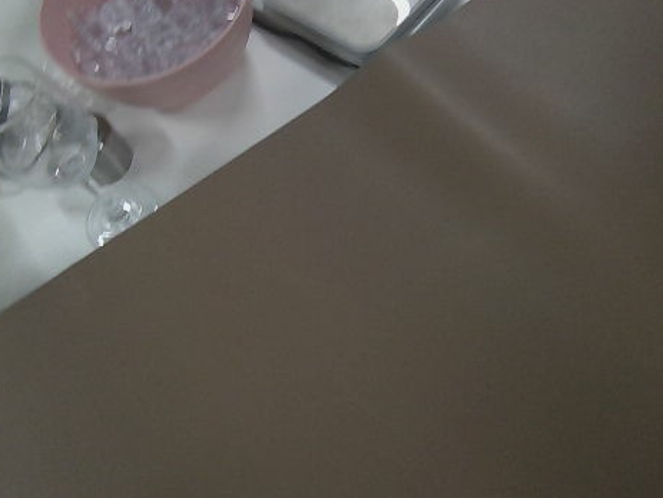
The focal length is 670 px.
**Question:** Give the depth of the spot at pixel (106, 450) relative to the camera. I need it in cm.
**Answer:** 41 centimetres

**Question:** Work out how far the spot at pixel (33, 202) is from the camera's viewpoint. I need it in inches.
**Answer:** 24 inches

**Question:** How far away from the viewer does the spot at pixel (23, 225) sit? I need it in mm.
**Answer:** 602 millimetres

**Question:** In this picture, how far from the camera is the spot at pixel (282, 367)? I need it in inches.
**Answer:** 16 inches

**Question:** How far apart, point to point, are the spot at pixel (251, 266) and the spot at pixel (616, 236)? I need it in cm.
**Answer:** 23 centimetres

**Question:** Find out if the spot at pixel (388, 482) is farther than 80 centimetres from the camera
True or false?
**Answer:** False

